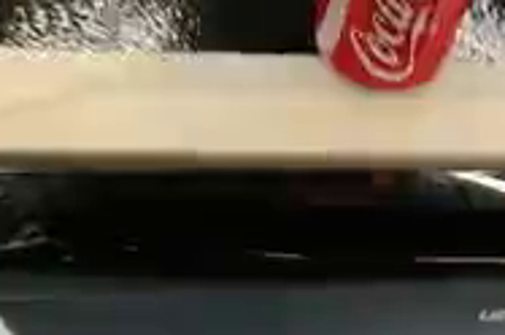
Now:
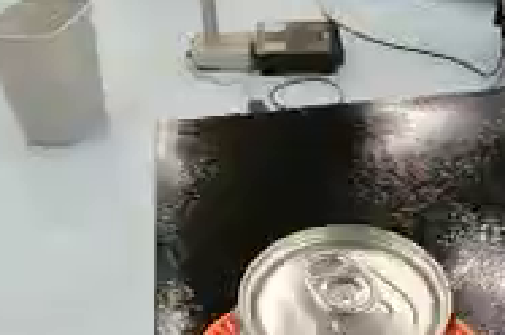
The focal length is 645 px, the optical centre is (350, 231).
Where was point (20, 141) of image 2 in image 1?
out of view
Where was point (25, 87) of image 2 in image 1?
out of view
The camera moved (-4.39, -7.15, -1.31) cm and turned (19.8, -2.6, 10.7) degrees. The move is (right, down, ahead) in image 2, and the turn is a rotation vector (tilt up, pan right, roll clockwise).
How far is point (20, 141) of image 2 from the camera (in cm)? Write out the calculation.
In image 1: out of view, so can't triangulate
Estimated depth ≈ 205.5 cm
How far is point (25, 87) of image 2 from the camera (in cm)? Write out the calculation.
In image 1: out of view, so can't triangulate
Estimated depth ≈ 191.3 cm
